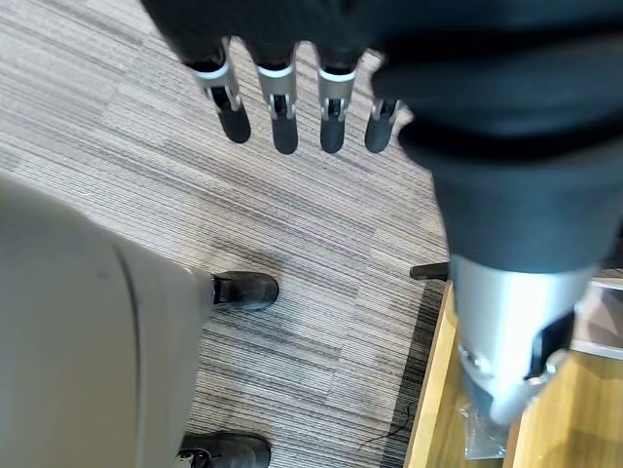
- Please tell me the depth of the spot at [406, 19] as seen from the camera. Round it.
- Its depth is about 5 centimeters.
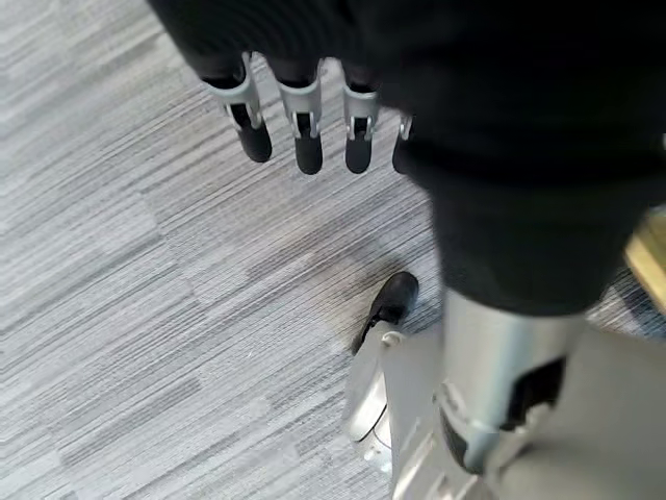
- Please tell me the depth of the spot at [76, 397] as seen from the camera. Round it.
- Its depth is about 63 centimeters.
